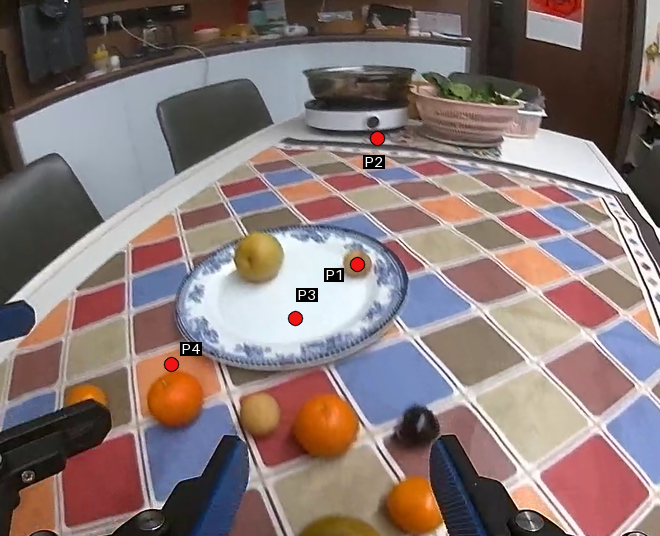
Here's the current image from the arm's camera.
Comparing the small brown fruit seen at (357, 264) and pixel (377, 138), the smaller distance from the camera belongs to the small brown fruit seen at (357, 264).
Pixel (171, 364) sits 31 centimetres from the camera.
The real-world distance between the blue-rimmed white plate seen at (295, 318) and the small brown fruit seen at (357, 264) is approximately 8 centimetres.
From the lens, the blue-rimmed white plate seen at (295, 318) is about 34 centimetres away.
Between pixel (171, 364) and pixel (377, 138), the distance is 69 centimetres.
